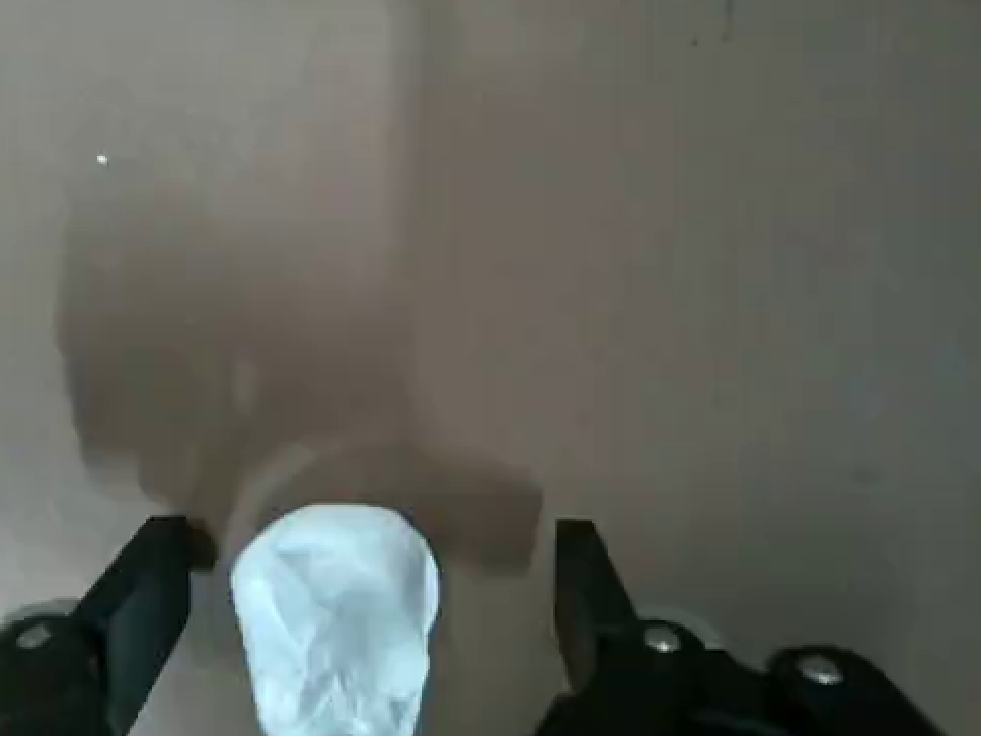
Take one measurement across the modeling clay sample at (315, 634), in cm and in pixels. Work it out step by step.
True span ≈ 3.6 cm
Endpoints: (242, 634), (432, 634)
Span in pixels = 432 - 242 = 190 px
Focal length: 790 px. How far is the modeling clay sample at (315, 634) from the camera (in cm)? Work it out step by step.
Distance from the camera = focal length · true span / span in pixels = 790 · 3.6 / 190 = 15.0 cm
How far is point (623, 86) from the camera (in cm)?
13.1
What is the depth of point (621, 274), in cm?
14.0
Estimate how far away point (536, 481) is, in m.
0.151
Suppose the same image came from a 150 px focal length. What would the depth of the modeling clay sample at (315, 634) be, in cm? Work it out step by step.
Distance from the camera = focal length · true span / span in pixels = 150 · 3.6 / 190 = 2.8 cm
